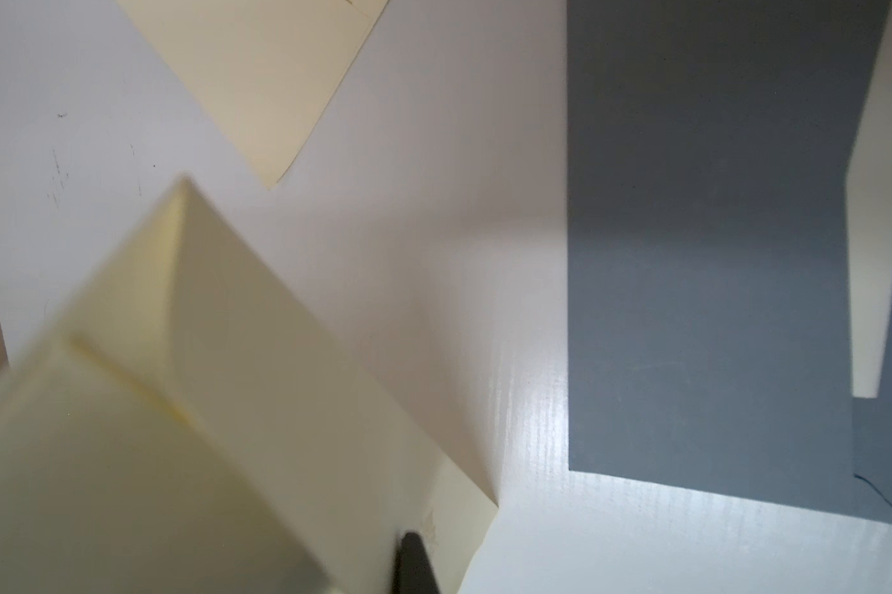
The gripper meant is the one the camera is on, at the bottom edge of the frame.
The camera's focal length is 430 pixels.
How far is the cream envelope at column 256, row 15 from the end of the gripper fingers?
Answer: About 243 mm from the cream envelope at column 256, row 15.
